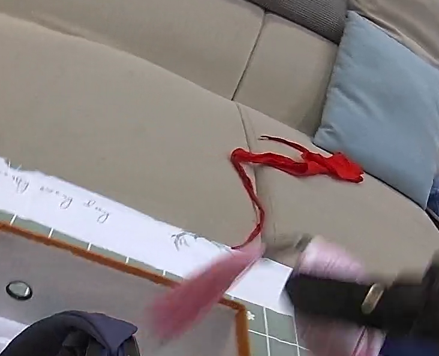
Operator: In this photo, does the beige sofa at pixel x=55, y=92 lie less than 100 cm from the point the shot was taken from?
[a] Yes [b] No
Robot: a
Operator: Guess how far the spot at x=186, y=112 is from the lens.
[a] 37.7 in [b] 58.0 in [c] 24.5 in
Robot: a
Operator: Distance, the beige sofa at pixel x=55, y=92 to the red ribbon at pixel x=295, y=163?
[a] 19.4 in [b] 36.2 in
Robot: a
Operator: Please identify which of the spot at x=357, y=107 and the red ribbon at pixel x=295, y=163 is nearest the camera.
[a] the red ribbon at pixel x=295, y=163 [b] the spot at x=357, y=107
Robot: a
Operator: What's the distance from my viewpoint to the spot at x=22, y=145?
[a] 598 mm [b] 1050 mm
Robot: a
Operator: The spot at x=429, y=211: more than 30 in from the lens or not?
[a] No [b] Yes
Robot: b
